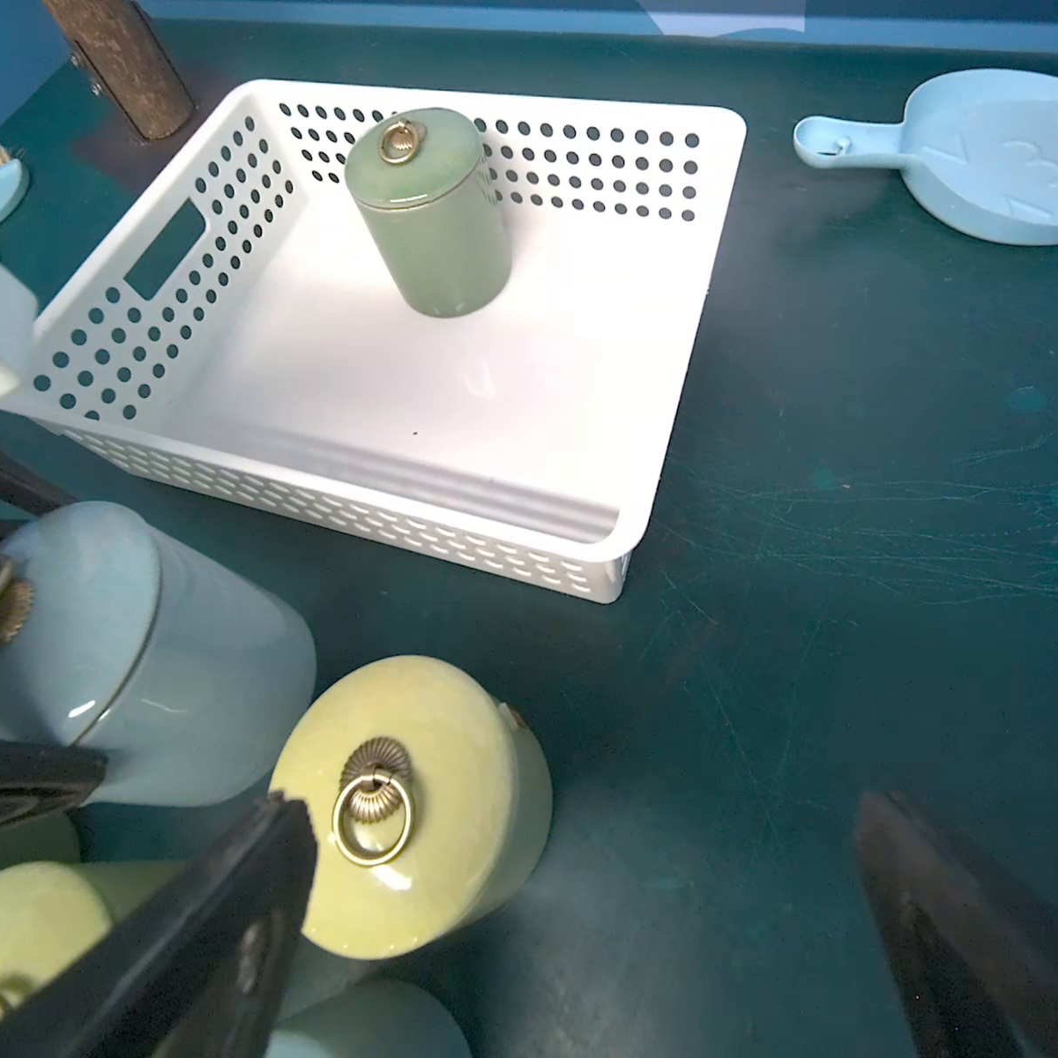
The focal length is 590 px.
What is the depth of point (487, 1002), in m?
0.234
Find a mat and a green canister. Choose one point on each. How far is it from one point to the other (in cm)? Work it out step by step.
Mat: at (1011, 459), depth ≈ 31.3 cm
Green canister: at (434, 219), depth ≈ 33.3 cm
Difference across the image ≈ 33.4 cm
Depth difference = 33.3 - 31.3 = 2.0 cm
Total distance = √(difference across the image² + depth difference²) = √(33.4² + 2.0²) = 33.5 cm
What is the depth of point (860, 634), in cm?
28.1
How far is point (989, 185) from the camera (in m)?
0.391
